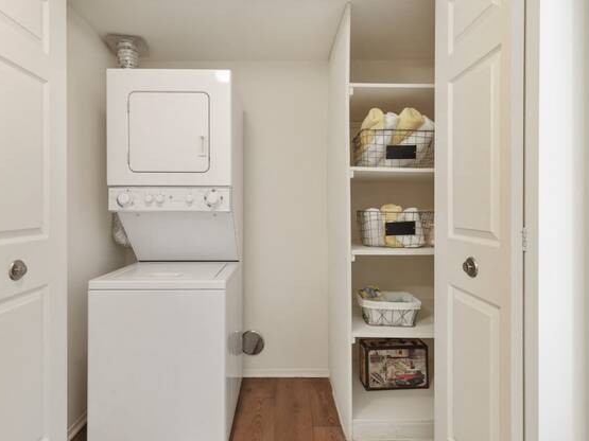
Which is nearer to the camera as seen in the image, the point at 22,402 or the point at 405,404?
the point at 22,402

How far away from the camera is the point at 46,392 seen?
4.42 feet

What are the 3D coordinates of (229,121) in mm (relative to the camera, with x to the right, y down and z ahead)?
(-349, -532, 2043)

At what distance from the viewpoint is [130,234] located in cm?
222

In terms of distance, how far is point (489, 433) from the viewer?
3.89 ft

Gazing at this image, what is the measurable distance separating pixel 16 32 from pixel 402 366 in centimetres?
234

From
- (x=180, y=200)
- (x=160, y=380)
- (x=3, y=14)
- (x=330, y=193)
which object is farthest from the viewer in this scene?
(x=330, y=193)

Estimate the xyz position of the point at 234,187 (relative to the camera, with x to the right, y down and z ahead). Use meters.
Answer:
(-0.34, -0.19, 2.16)

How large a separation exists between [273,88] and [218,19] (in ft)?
2.12

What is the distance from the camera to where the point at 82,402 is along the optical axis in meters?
2.04

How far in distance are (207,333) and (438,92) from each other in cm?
142

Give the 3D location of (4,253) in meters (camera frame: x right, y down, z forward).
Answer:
(-0.88, 0.10, 1.14)

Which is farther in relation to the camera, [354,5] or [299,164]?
[299,164]

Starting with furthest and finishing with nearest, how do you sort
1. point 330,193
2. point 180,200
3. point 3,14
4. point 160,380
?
point 330,193 → point 180,200 → point 160,380 → point 3,14

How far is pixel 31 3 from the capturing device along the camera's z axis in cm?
126

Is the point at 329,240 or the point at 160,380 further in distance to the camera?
the point at 329,240

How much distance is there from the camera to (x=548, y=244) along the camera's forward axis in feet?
3.09

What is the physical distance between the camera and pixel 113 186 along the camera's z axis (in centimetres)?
202

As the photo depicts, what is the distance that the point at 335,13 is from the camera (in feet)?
6.56

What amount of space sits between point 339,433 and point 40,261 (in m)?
1.61

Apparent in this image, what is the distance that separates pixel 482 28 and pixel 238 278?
1719 mm

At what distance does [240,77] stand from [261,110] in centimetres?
26

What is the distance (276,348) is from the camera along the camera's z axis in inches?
104
